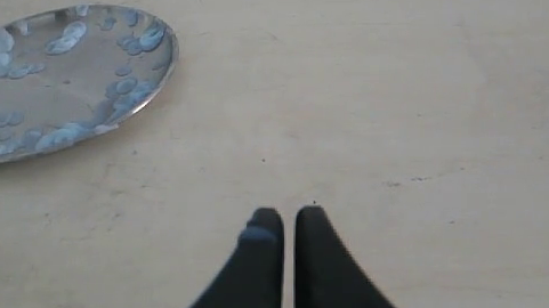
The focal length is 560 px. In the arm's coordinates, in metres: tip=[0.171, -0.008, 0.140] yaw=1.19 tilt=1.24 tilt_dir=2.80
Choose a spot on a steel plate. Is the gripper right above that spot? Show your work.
Steel plate: pixel (46, 80)
Going straight down, the gripper lands: below the image
Gap right in the image ≈ -0.222 m
Gap up in the image ≈ 0.298 m
Image right, in the arm's axes = (cos(yaw), sin(yaw)) = (cos(1.19), sin(1.19)) = (0.372, 0.928)
Image up, in the arm's axes = (-sin(yaw), cos(yaw)) = (-0.928, 0.372)
Move = gap right × image right + gap up × image up = -0.222 × (0.372, 0.928) + 0.298 × (-0.928, 0.372) = (-0.359, -0.095) m
Target = tip + move = (0.171, -0.008) + (-0.359, -0.095) = (-0.188, -0.103) m
Distance to move = √((-0.359)² + (-0.095)²) = 0.371 m
Lined up (within 0.02 m)? 0.371 ≥ 0.02, so no
